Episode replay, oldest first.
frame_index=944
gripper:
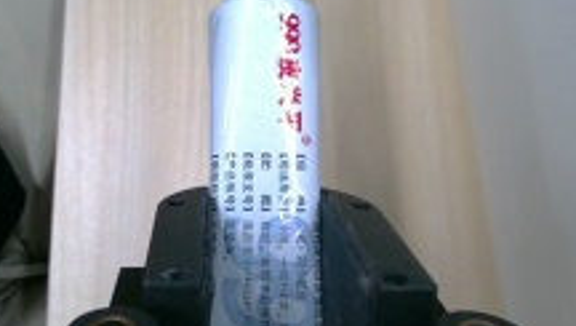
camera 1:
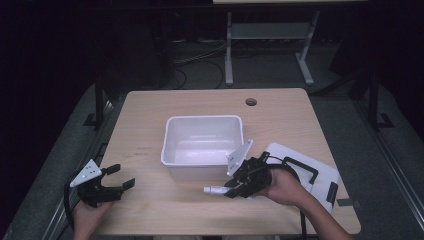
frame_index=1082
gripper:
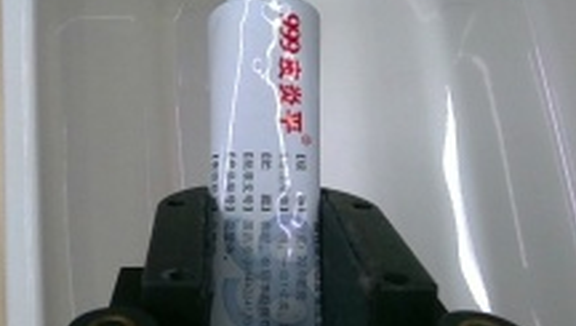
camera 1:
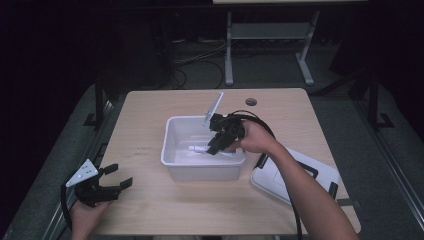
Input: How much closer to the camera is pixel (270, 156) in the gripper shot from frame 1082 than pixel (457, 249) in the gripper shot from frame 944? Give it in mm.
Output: 133
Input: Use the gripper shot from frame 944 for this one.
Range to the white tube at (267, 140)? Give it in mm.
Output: 103
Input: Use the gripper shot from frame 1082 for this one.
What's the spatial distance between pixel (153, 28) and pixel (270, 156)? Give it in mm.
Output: 169
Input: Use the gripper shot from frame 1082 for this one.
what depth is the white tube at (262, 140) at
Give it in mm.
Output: 83
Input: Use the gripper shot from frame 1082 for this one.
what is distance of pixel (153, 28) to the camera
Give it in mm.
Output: 233
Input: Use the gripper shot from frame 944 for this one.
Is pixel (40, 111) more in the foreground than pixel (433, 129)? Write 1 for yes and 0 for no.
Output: 0
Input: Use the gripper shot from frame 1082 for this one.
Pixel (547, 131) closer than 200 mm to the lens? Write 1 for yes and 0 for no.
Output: 0
